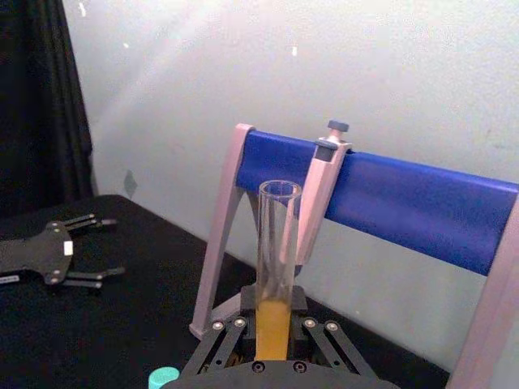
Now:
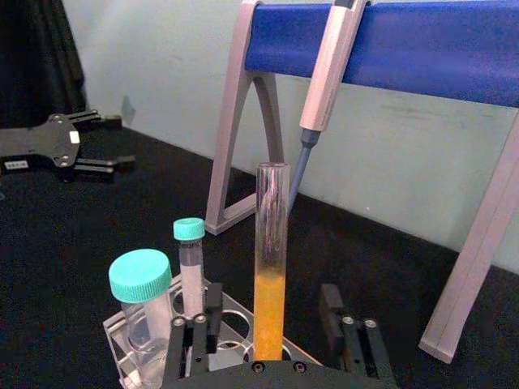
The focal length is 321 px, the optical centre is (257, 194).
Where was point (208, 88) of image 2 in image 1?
[206, 177]
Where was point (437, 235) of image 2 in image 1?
[425, 350]
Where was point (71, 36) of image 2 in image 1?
[85, 113]
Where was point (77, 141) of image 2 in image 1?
[70, 252]
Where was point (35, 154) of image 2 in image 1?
[27, 269]
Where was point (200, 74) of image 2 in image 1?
[200, 163]
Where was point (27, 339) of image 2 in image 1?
out of view
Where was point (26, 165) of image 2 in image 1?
[17, 279]
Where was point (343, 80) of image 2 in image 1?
[326, 216]
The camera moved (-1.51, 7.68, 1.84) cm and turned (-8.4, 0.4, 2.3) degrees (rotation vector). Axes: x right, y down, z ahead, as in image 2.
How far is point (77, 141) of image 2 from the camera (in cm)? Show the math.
Same point in image 1: (70, 252)
Lens distortion: small
With the camera's turn undone = (70, 252) rotated by (8.4, -0.4, -2.3) degrees = (72, 212)
Shift in y = 212 - 141 = 71 px
Pixels from centre = 212 - 194 = 18 px
Depth = (focal length · move down - pixels from centre · move ahead) / shift = (321 · 7.68 - 18 · 1.84) / 71 = (2465.28 - 33.12) / 71 = 2432.16 / 71 = 34.3 cm
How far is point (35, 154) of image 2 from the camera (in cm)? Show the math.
Same point in image 1: (27, 269)
Lens distortion: small
With the camera's turn undone = (27, 269) rotated by (8.4, -0.4, -2.3) degrees = (32, 230)
Shift in y = 230 - 154 = 76 px
Pixels from centre = 230 - 194 = 36 px
Depth = (focal length · move down - pixels from centre · move ahead) / shift = (321 · 7.68 - 36 · 1.84) / 76 = (2465.28 - 66.24) / 76 = 2399.04 / 76 = 31.6 cm
